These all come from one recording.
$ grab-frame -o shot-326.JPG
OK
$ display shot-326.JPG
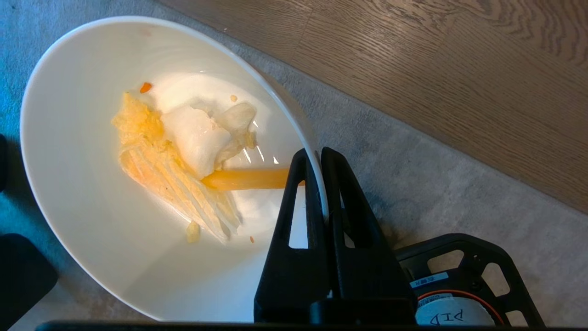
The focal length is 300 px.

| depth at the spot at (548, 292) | 78.1 cm |
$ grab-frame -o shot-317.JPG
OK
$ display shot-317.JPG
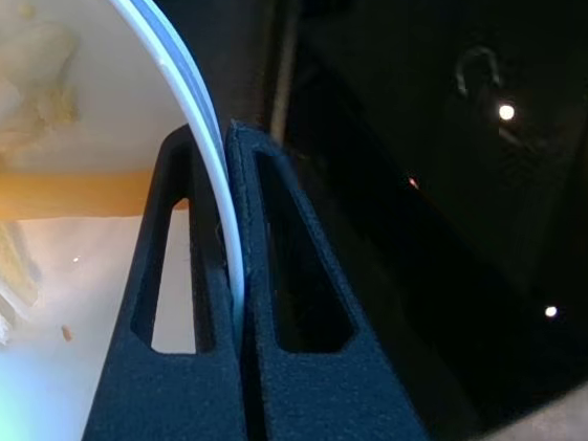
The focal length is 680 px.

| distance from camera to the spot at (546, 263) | 25.3 cm |
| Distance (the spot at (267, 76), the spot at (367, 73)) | 3.1 cm |
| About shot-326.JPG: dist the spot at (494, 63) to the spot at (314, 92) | 41.6 cm |
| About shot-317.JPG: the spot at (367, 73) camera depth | 21.2 cm |
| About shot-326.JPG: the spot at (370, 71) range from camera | 71.7 cm |
